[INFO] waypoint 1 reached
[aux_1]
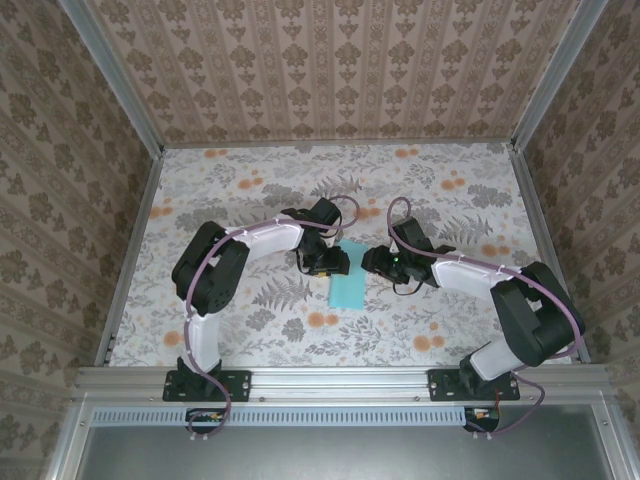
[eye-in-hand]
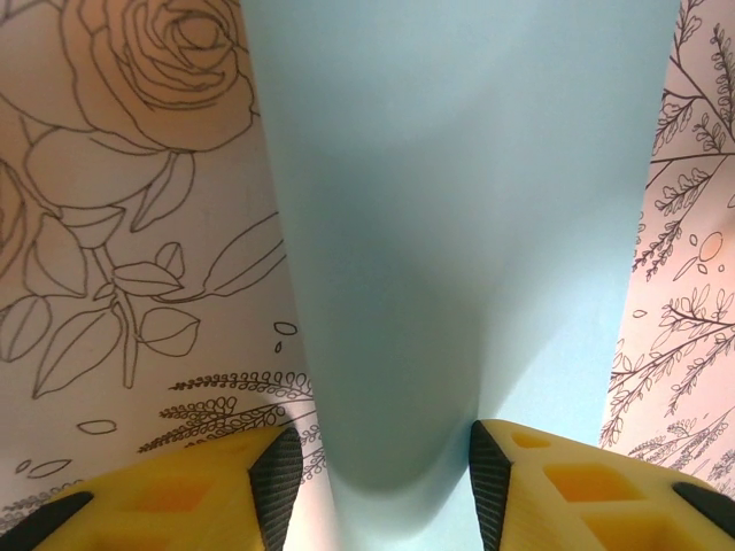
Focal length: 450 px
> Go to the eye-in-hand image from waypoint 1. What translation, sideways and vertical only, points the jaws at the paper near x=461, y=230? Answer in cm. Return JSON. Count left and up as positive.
{"left_cm": -1.5, "up_cm": 4.3}
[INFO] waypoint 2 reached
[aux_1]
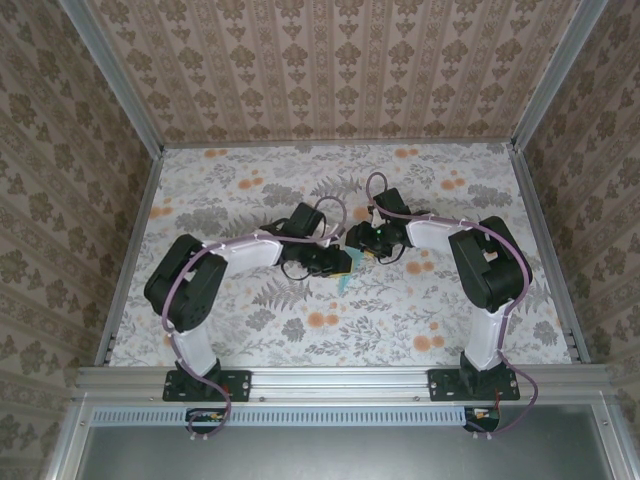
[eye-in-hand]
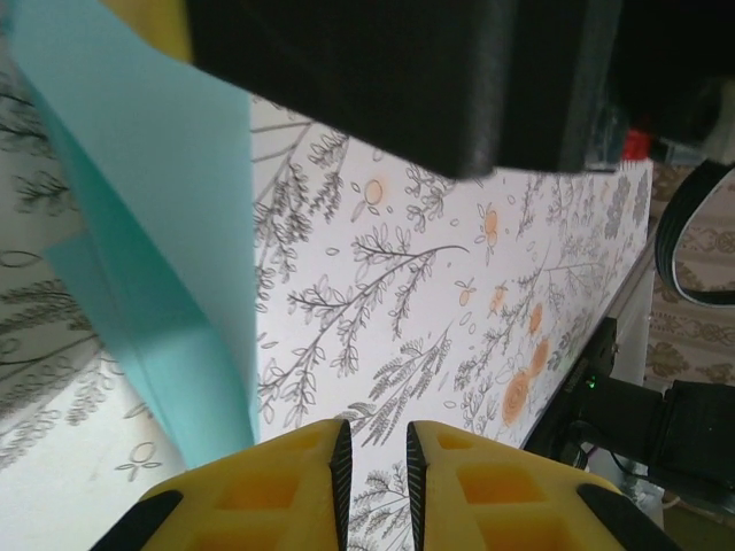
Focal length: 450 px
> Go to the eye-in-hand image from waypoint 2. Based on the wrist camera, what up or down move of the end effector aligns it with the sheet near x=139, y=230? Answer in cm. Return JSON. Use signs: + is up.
{"up_cm": 3.6}
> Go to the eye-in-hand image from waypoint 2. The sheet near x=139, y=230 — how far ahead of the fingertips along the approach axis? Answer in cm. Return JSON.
{"value_cm": 3.0}
